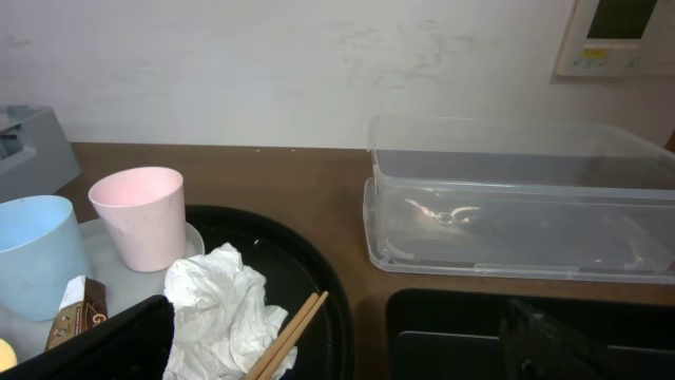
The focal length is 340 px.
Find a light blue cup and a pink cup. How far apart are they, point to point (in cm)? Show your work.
Light blue cup: pixel (43, 257), depth ≈ 25.2 cm
Pink cup: pixel (155, 231), depth ≈ 30.5 cm
Gap across the image ≈ 5.7 cm
Depth gap = 30.5 − 25.2 = 5.3 cm
Straight-line distance = √(gap across the image² + depth gap²) = √(5.7² + 5.3²) = 7.8 cm
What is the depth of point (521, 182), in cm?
48.6
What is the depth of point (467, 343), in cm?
27.3
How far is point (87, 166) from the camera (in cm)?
55.4
